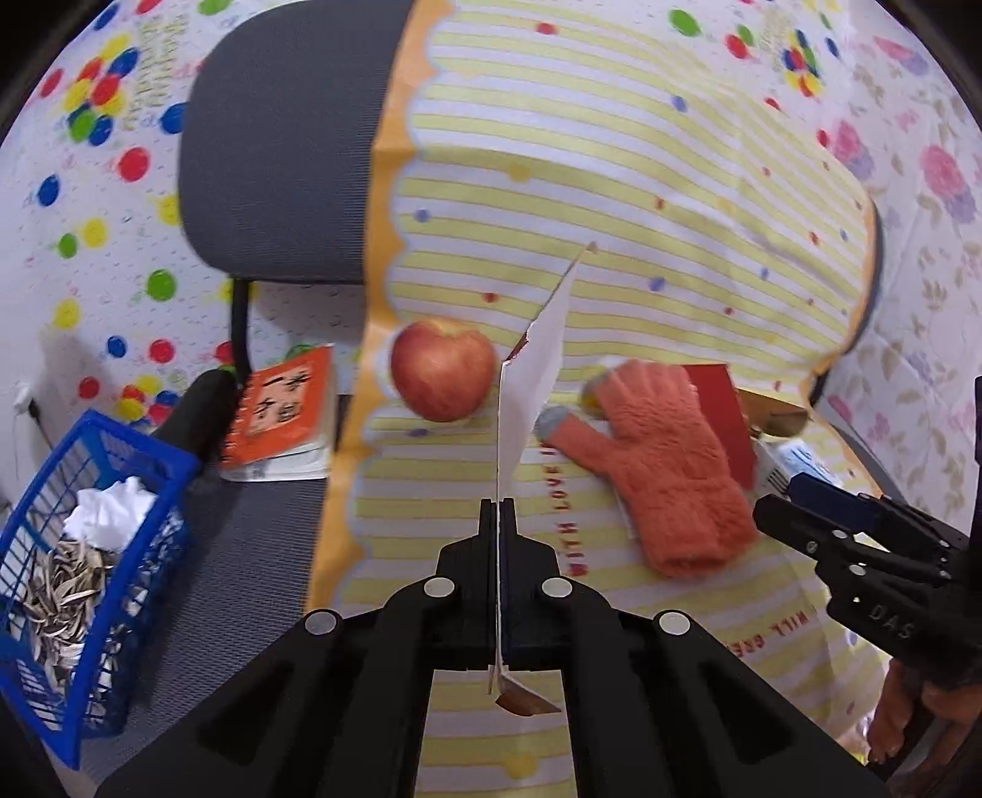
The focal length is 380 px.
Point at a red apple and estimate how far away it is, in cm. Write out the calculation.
Location: (445, 364)
Opposite edges: (394, 343), (486, 393)
Apparent size = sqrt((486 - 394)^2 + (393 - 343)^2) = 105 px
Real size: about 7.1 cm
Distance = focal length * real size / apparent size = 380 * 7.1 / 105 = 25.7 cm
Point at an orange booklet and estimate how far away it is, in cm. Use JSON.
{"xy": [281, 408], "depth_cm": 22.4}
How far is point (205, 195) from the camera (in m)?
0.19
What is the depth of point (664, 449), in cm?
21.7
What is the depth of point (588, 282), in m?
0.27
